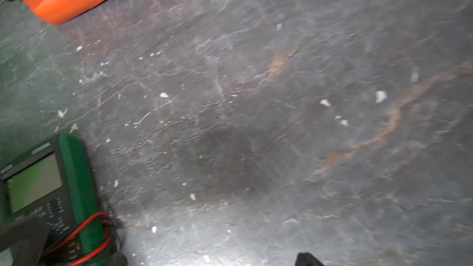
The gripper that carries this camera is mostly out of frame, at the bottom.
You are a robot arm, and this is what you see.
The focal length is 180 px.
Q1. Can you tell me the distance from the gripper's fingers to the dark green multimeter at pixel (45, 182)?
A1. Measured at the fingertips, my distance to the dark green multimeter at pixel (45, 182) is 181 mm.

